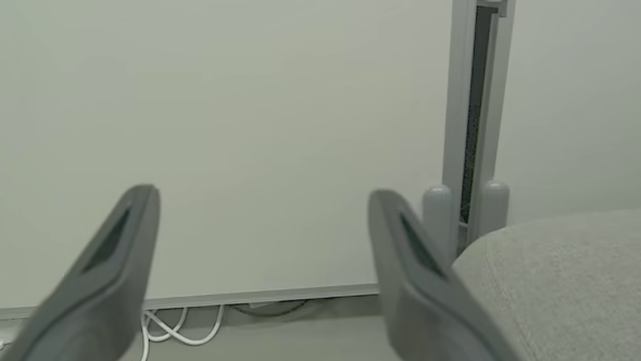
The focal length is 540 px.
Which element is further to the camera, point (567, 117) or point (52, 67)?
point (567, 117)

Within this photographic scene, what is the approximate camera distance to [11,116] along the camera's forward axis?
673mm

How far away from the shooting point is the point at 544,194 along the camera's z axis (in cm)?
80.6

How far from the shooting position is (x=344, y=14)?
2.173 ft

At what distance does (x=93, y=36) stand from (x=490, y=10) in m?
0.500

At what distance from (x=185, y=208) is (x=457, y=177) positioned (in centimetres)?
39.4

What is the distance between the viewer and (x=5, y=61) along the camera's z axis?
0.641 meters

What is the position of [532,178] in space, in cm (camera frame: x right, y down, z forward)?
(30.3, -0.3, 79.3)

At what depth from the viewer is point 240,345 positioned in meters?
0.841

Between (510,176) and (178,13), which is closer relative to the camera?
(178,13)

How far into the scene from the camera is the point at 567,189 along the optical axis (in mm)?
805

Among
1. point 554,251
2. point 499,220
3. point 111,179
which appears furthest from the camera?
point 499,220

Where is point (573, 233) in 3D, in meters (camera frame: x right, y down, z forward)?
(0.206, 0.043, 0.455)

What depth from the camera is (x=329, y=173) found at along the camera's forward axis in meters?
0.754

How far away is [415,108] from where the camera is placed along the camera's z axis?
0.725 metres

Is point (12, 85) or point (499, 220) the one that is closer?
point (12, 85)

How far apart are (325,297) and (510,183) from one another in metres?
0.326

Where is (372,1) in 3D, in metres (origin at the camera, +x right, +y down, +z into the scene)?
(0.062, -0.220, 0.659)

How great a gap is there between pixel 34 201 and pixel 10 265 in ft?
0.412

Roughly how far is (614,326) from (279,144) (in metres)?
0.472

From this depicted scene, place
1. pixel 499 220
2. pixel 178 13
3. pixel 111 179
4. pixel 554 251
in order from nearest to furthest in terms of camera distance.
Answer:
pixel 554 251, pixel 178 13, pixel 111 179, pixel 499 220

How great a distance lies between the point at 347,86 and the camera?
0.703 metres

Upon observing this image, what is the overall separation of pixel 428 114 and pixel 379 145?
7.6 centimetres
